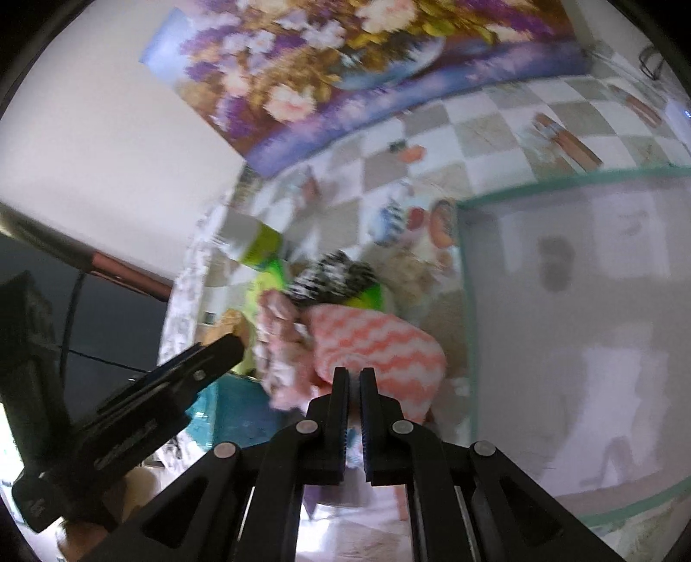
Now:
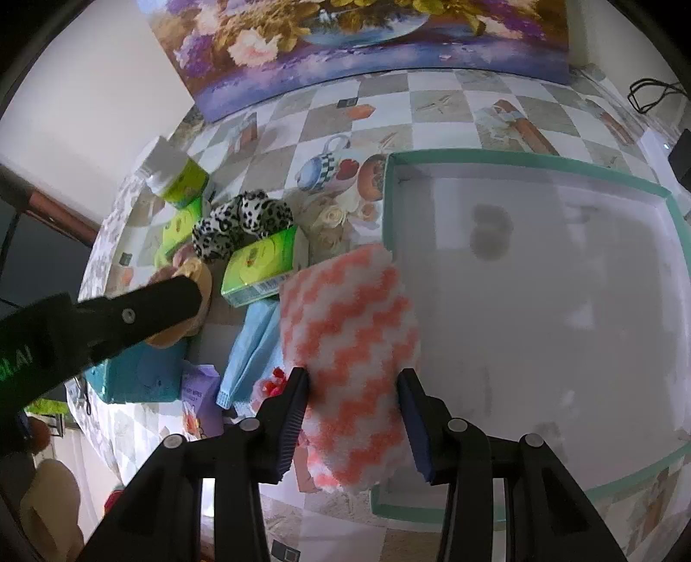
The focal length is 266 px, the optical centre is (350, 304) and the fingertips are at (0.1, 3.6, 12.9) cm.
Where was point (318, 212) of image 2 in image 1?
[397, 265]
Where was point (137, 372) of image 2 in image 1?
[240, 426]
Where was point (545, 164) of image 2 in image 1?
[595, 182]
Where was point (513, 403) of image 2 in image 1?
[588, 423]
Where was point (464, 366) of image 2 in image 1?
[545, 396]
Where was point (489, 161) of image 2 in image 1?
[545, 192]
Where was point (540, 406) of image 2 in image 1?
[611, 422]
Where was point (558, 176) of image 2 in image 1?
[608, 190]
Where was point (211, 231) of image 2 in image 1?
[302, 298]
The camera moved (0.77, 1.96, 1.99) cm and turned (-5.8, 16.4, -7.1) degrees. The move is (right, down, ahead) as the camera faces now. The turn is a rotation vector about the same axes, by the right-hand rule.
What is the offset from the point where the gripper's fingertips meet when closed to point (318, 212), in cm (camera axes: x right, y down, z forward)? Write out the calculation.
In image 1: (397, 265)
Lens distortion: too large to triangulate
Depth by eye: about 21.1 cm
Right of the camera: about -2.6 cm
Down from the camera: about -7.7 cm
Offset = (right, down, depth) - fingertips = (-2.6, -7.7, 21.1) - (0.1, 3.6, 12.9) = (-2.7, -11.3, 8.2) cm
Would closing now pinch that exact spot? no
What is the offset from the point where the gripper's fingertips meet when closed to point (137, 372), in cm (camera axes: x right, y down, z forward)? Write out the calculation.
In image 1: (240, 426)
Lens distortion: noticeable, but triangulation still works here
Without the rotation = (240, 426) rotated by (5.8, -16.4, 7.1) degrees = (127, 393)
Disparity in y = 393 - 372 = 21 px
Pixels from centre = 393 - 304 = 89 px
Depth = (focal length * move down - pixels from centre * move ahead) / disparity = (266 * 1.96 - 89 * 1.99) / 21 = (521.36 - 177.11) / 21 = 344.25 / 21 = 16.4 cm
Right of the camera: about -17.8 cm
Down from the camera: about 5.7 cm
Offset = (right, down, depth) - fingertips = (-17.8, 5.7, 16.4) - (0.1, 3.6, 12.9) = (-17.9, 2.1, 3.5) cm
Would closing now pinch that exact spot? no
